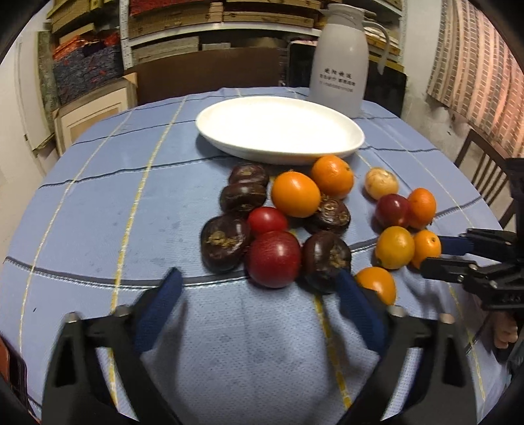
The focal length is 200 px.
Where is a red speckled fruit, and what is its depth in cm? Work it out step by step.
Location: (273, 256)
Endpoints: (273, 231), (273, 287)
Span in the image = 287 - 231 = 56 px
Real span ≈ 3.7 cm
Distance from the camera = focal length × real span / span in the image = 200 × 3.7 / 56 = 13.2 cm
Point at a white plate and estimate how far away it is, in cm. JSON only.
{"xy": [262, 128], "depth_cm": 31.0}
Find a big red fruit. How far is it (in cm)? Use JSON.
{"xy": [392, 211], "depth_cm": 15.7}
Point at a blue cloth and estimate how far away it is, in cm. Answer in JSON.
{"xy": [241, 353], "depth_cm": 10.6}
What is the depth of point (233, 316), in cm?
12.4
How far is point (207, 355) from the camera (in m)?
0.10
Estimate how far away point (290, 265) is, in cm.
12.3
